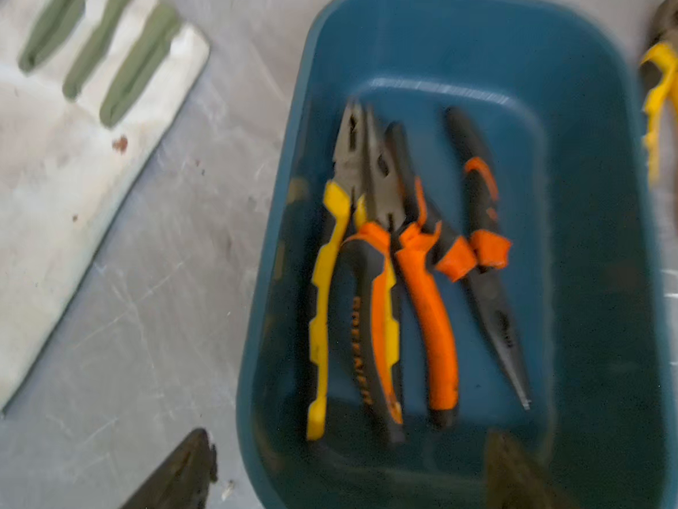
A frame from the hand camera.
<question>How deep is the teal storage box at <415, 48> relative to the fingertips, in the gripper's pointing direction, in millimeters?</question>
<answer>Looks like 190 mm.</answer>
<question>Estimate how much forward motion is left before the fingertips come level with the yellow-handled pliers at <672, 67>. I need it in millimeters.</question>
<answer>213 mm in the pointing direction.</answer>
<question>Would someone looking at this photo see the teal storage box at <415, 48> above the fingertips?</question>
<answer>Yes.</answer>
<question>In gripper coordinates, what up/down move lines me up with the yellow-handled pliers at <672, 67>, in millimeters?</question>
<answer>You'd move 64 mm up.</answer>
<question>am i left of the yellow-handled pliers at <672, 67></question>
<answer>Yes.</answer>
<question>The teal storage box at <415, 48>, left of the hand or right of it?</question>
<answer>It's right for the teal storage box at <415, 48>.</answer>
